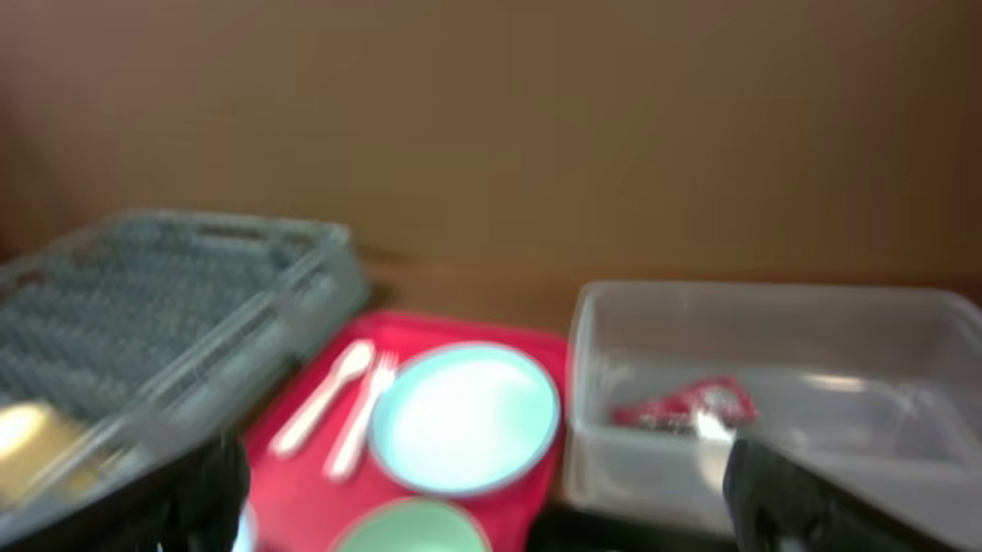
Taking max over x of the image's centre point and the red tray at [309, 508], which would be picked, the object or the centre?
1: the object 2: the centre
2: the centre
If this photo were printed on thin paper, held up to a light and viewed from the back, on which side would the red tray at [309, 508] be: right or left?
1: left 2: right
2: right
